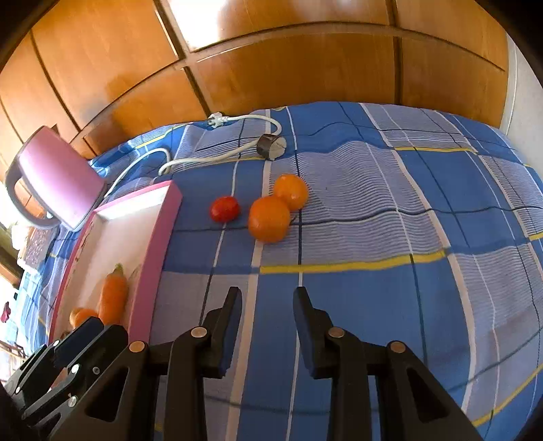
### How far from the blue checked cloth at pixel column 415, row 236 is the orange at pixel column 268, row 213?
Looks like 12.8 centimetres.

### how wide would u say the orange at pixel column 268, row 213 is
Approximately 3.4 centimetres.

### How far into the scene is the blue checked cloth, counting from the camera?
Maybe 14.5 centimetres.

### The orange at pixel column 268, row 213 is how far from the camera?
I'd say 16.5 centimetres.

